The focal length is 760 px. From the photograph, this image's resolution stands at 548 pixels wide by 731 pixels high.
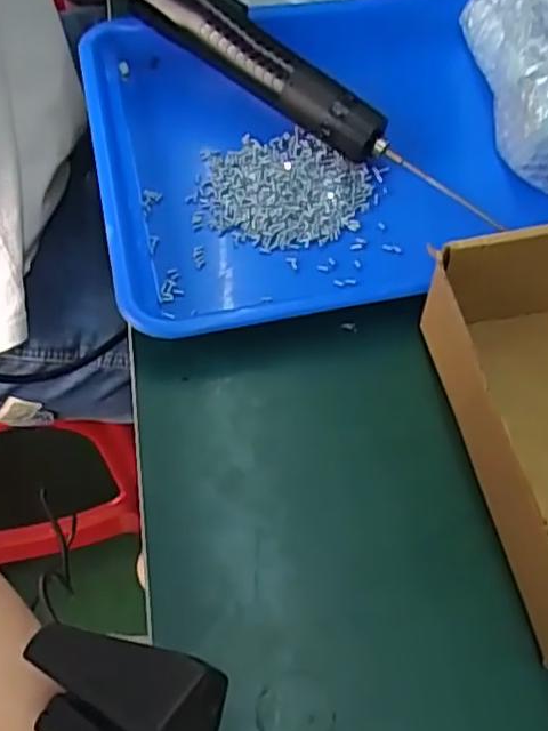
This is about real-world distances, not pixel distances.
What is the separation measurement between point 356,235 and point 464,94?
0.17 m

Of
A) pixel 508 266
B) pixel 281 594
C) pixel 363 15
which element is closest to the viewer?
pixel 281 594

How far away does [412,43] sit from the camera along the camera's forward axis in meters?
0.54

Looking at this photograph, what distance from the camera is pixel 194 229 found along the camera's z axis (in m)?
0.46

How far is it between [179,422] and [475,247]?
0.17 metres

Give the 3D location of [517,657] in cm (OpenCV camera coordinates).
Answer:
(11.2, 13.4, 33.9)

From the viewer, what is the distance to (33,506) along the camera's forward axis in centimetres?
99.8

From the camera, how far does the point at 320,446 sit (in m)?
0.39

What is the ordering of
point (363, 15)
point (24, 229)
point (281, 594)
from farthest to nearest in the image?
1. point (24, 229)
2. point (363, 15)
3. point (281, 594)

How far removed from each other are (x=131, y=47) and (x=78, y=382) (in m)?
0.28

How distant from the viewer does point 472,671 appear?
13.14 inches

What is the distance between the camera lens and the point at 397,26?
537 mm

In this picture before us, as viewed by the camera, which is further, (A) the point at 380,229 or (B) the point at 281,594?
(A) the point at 380,229

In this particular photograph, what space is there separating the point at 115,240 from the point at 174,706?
0.26m

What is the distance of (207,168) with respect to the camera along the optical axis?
480mm

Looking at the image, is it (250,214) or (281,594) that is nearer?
(281,594)

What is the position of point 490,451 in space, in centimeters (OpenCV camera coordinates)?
(9.8, 3.9, 33.8)

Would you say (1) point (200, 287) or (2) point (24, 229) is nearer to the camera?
(1) point (200, 287)

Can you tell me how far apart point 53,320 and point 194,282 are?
0.24 meters

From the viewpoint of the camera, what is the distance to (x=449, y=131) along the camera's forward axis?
53.5 centimetres

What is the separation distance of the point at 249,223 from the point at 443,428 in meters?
0.17

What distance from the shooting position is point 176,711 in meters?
0.23

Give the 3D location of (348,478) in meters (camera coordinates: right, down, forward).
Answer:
(0.038, 0.058, 0.384)
